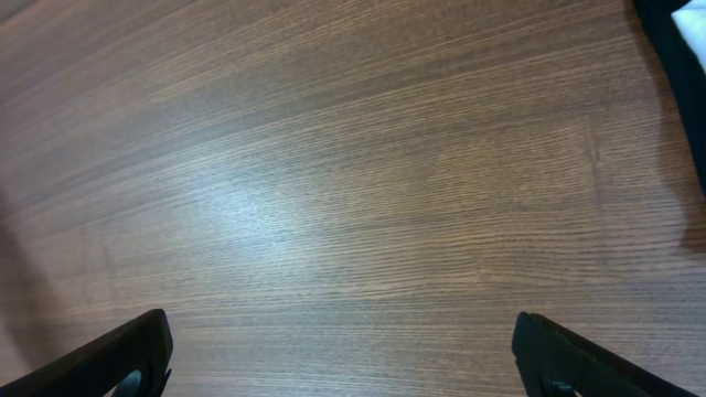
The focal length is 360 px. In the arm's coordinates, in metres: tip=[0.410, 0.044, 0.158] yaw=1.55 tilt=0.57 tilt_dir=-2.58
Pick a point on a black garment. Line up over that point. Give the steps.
Black garment: pixel (680, 61)
Spot straight below the gripper: (430, 255)
Error right in the picture ≈ 0.141 m
Error up in the picture ≈ 0.116 m
Picture right, in the arm's axes = (cos(yaw), sin(yaw)) = (cos(1.55), sin(1.55)) = (0.021, 1.000)
Picture up, in the arm's axes = (-sin(yaw), cos(yaw)) = (-1.000, 0.021)
Move = error right × picture right + error up × picture up = 0.141 × (0.021, 1.000) + 0.116 × (-1.000, 0.021) = (-0.113, 0.143) m
New position = tip + move = (0.410, 0.044) + (-0.113, 0.143) = (0.297, 0.187) m
Length of the move = √((-0.113)² + 0.143²) = 0.182 m
Already lined up (within 0.02 m)? 0.182 ≥ 0.02, so no
